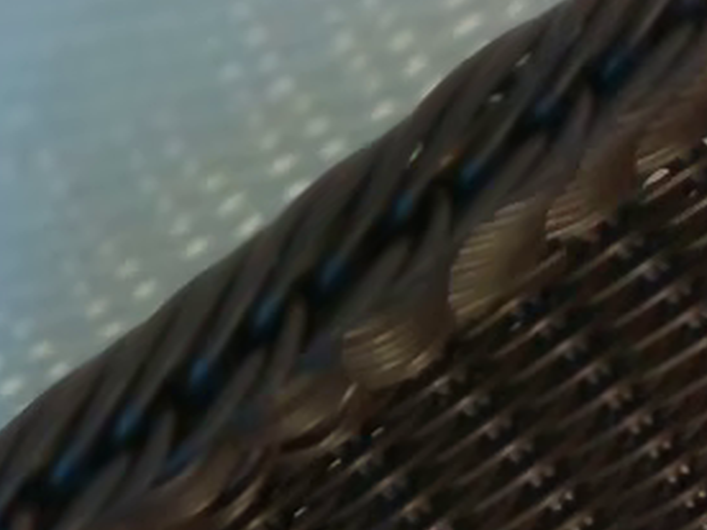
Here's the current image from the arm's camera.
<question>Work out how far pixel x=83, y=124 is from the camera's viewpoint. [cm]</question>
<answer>Its depth is about 21.4 cm.</answer>
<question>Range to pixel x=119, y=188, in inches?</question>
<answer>Roughly 8.5 in from the viewpoint.</answer>
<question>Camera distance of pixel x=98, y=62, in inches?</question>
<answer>Close to 8.4 in.</answer>
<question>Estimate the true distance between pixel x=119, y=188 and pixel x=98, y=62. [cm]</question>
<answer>roughly 2.1 cm</answer>
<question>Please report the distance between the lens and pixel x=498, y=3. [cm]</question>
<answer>I'd say 22.7 cm.</answer>
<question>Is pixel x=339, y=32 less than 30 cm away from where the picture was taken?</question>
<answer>Yes</answer>
